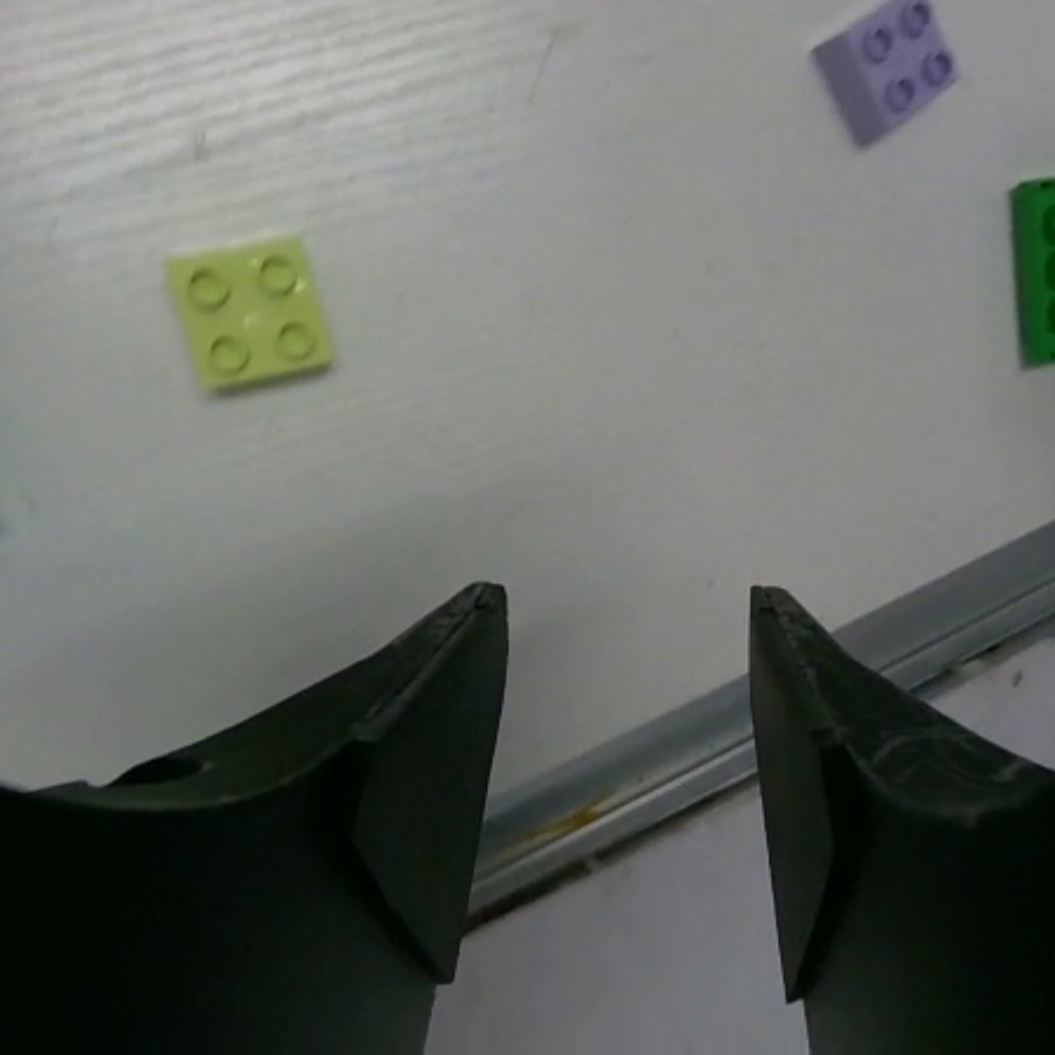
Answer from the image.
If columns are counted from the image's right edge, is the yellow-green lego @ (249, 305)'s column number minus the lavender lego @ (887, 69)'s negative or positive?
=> Positive
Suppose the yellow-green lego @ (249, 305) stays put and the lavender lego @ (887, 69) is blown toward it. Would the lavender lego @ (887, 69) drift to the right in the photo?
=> No
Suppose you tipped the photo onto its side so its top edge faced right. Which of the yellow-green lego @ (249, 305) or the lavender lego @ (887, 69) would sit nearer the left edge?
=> The yellow-green lego
